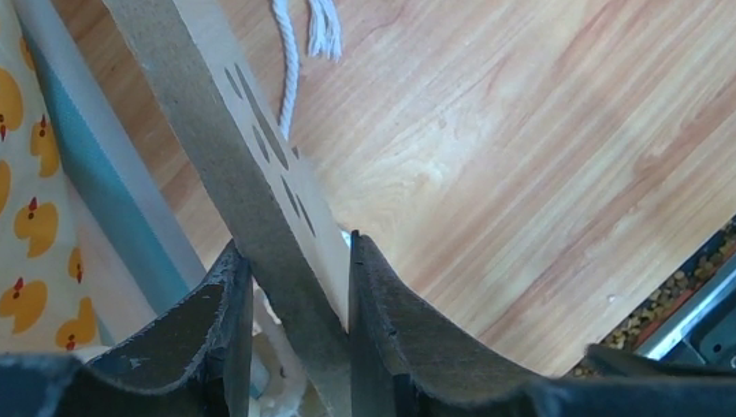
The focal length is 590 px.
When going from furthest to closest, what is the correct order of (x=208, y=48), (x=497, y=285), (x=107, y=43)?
1. (x=497, y=285)
2. (x=107, y=43)
3. (x=208, y=48)

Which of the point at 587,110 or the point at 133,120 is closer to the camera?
the point at 133,120

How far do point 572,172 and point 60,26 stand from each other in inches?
11.54

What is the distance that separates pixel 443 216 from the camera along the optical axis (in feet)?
1.16

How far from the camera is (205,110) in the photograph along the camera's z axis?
0.366ft

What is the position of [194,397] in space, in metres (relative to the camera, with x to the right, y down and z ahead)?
(-0.016, 0.017, 0.053)

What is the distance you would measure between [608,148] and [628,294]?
10.1 cm

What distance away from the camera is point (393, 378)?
2.79 inches

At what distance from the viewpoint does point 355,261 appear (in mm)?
122

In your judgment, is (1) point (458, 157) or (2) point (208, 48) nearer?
(2) point (208, 48)

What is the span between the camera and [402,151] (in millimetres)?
335

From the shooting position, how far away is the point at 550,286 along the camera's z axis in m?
0.39

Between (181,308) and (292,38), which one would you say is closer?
(181,308)

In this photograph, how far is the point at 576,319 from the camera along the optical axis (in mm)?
398

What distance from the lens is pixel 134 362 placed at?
0.229 feet

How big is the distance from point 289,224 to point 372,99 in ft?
0.68

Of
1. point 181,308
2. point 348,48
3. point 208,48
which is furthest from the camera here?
point 348,48

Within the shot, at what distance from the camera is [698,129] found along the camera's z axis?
0.38 m

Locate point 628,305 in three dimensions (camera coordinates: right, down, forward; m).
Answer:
(0.167, 0.062, 0.404)

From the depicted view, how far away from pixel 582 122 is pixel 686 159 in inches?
3.03

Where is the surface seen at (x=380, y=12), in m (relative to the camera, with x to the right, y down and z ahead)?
(0.006, -0.103, 0.309)

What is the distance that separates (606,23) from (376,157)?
0.494 feet

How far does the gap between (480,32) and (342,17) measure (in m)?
0.08
